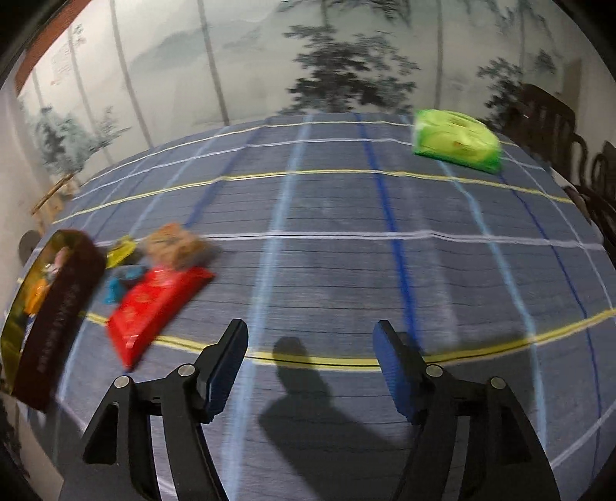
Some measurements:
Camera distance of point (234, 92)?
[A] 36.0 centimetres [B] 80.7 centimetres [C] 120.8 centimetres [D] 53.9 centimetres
[B]
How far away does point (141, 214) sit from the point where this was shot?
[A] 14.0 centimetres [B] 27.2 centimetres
[B]
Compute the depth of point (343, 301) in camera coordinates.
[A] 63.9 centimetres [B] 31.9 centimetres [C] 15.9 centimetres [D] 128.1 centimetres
[C]
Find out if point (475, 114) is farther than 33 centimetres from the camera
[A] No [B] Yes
[B]
